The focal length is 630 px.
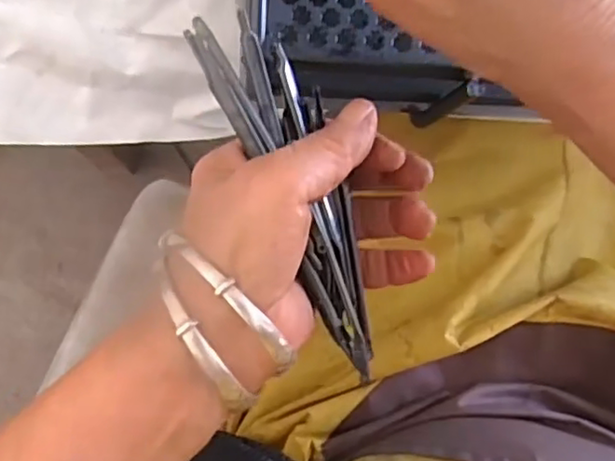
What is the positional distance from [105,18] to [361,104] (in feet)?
0.519

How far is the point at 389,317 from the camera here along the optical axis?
36.1 centimetres

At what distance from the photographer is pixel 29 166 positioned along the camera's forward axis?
80.9cm

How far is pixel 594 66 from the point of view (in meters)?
0.163

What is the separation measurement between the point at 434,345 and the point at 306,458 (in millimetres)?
93

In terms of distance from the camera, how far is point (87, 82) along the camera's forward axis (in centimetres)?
33.6

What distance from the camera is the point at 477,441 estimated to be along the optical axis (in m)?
0.316

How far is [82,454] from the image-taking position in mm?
203

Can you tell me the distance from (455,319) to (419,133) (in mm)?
121

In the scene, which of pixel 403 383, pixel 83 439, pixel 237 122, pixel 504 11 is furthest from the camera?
pixel 403 383

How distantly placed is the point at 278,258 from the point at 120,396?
0.068m

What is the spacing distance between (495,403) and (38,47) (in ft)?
1.005

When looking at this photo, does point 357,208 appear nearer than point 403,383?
Yes

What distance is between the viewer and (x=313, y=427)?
346 millimetres

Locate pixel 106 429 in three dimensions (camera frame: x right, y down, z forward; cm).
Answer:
(-6.5, 6.5, 20.4)

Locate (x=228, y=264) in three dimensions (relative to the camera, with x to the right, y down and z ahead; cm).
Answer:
(-2.6, 1.1, 20.6)

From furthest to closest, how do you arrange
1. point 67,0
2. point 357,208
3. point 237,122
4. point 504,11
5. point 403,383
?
1. point 403,383
2. point 67,0
3. point 357,208
4. point 237,122
5. point 504,11

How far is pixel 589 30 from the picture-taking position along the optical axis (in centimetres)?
15.7

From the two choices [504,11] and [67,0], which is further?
[67,0]

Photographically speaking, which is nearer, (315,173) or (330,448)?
(315,173)

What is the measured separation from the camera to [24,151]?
2.642 ft

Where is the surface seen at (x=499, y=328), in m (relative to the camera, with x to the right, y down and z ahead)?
(0.102, 0.052, 0.339)

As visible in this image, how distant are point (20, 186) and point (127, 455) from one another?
2.258 feet
